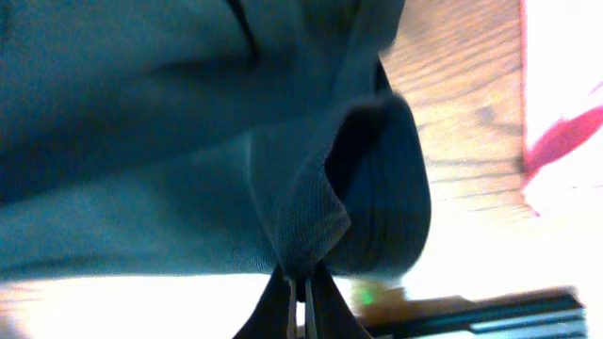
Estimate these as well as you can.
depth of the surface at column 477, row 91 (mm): 257
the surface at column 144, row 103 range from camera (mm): 275
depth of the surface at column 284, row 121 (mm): 267
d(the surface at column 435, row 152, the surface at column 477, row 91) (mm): 60
